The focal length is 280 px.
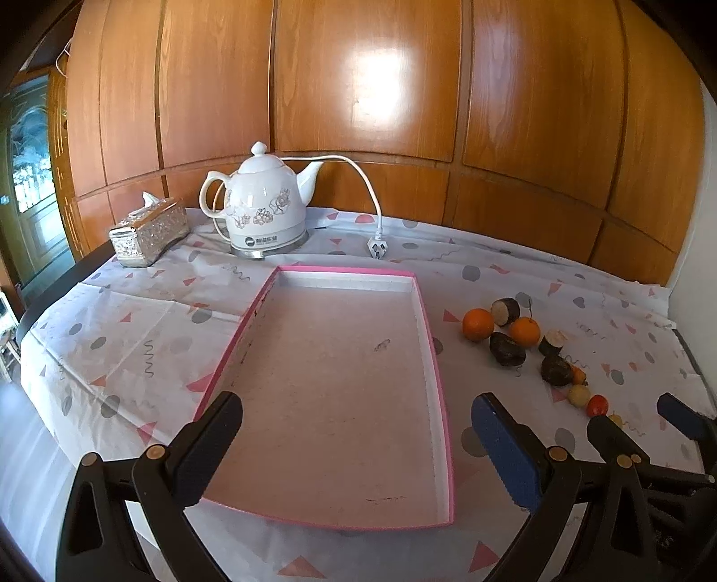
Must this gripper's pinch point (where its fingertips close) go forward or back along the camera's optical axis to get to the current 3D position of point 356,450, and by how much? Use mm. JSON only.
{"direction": "forward", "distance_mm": 62}

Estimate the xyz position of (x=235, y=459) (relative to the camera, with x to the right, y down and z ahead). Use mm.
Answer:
(-94, 114, 177)

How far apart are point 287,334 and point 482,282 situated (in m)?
0.304

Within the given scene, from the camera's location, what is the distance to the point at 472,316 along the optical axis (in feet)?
0.955

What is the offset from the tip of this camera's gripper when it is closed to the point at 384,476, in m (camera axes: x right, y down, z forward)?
(0.021, 0.086, 0.045)

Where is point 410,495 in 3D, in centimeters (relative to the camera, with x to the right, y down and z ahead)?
(3.9, 13.1, 16.2)

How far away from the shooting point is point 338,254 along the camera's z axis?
454 mm

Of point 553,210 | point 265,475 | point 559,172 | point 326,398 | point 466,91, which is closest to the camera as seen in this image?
point 265,475

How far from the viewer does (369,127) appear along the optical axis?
17.53 inches

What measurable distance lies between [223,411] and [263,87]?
62.7 cm

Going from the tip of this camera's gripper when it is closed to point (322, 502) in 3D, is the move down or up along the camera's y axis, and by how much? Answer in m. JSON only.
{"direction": "down", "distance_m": 0.098}

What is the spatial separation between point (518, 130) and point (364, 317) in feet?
1.533

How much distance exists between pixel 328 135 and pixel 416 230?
26.5cm

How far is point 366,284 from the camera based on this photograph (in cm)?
36.3

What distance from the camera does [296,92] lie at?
41.7 cm

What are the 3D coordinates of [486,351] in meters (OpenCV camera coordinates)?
(0.151, 0.045, 0.290)

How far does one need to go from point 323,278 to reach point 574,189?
0.552 m

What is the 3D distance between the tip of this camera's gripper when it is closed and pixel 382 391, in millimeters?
117

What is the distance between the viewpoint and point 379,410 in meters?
0.223

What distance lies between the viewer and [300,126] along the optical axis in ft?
1.523

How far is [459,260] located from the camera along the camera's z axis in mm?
455

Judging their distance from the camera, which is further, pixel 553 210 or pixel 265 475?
pixel 553 210

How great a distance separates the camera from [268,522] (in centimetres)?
14.3

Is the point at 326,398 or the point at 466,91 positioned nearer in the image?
the point at 326,398

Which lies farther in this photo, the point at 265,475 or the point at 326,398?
the point at 326,398

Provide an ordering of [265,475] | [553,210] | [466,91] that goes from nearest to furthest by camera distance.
[265,475] → [466,91] → [553,210]

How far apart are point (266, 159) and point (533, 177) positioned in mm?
508
